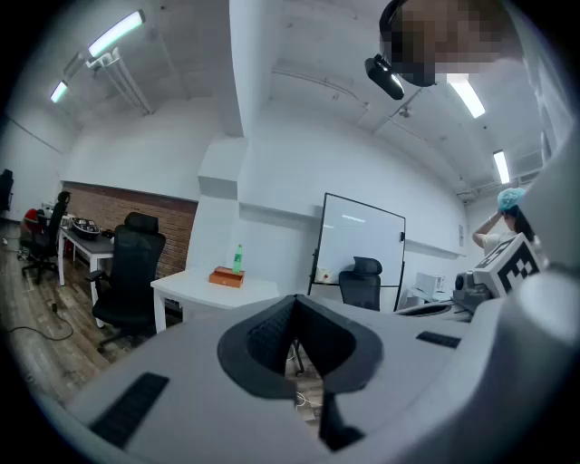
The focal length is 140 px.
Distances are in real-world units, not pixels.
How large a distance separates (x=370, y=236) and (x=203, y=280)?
163.7cm

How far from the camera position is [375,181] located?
166.9cm

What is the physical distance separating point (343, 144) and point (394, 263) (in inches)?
67.04

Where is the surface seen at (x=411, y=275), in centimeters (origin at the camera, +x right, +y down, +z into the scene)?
(197.9, 74.8, 176.2)

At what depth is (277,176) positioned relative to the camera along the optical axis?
1.41 metres

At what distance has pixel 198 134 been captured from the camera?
130.4cm

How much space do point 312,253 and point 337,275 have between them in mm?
398

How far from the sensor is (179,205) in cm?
133.5

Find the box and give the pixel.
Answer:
(227, 277)

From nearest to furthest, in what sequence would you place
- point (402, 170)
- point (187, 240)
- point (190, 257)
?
point (190, 257) → point (187, 240) → point (402, 170)

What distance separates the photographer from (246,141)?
1201 millimetres

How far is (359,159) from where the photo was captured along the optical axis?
1.65m

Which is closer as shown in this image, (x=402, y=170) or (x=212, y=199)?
(x=212, y=199)

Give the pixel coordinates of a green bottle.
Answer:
(237, 259)

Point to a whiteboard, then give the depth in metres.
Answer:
(362, 246), 1.362 metres

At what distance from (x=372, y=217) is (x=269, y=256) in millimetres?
1236

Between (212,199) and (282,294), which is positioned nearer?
(212,199)

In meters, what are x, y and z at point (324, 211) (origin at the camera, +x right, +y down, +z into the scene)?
(0.326, -0.188, 1.313)

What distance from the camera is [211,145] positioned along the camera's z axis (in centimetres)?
112.8

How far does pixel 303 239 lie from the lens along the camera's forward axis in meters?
1.55
